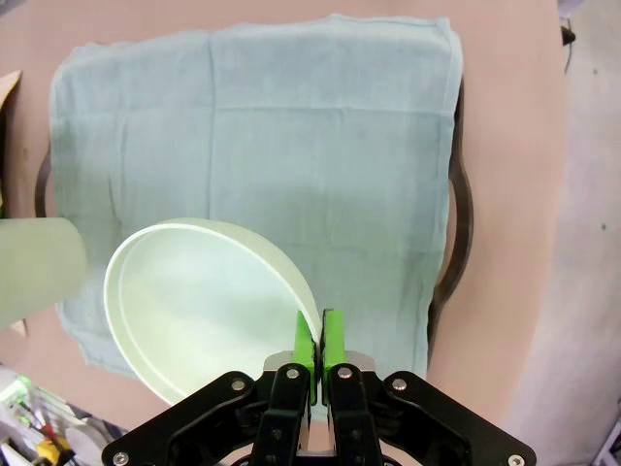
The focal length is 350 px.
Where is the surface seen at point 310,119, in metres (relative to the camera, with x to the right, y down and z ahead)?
(-0.001, -0.095, 0.270)

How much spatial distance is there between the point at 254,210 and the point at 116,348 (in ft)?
0.793

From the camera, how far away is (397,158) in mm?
261

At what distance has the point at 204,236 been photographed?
14.6cm

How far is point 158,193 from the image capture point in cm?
30.1

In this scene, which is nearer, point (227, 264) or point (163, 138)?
point (227, 264)

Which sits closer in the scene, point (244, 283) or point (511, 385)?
point (244, 283)

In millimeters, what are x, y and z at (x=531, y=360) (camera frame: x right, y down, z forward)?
(903, 498, 1195)

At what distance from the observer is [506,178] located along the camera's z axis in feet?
0.844

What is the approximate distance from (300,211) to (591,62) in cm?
146.0

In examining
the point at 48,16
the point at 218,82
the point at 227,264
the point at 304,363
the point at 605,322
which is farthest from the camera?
the point at 605,322

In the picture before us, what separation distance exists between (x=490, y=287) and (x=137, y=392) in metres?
0.399

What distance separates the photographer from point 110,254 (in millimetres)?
324

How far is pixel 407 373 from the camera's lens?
10.5 centimetres

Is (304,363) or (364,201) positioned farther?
(364,201)

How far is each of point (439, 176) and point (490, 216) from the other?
60mm

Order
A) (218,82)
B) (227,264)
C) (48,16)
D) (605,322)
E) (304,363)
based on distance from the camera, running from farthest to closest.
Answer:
(605,322)
(48,16)
(218,82)
(227,264)
(304,363)

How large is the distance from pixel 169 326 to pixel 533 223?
0.931ft

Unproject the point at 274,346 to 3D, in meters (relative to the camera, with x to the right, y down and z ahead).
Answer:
(-0.018, 0.052, 0.167)

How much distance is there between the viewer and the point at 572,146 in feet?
3.369

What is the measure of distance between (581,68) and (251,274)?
150.2 cm

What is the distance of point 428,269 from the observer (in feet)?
0.878

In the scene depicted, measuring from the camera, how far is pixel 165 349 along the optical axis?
0.563ft
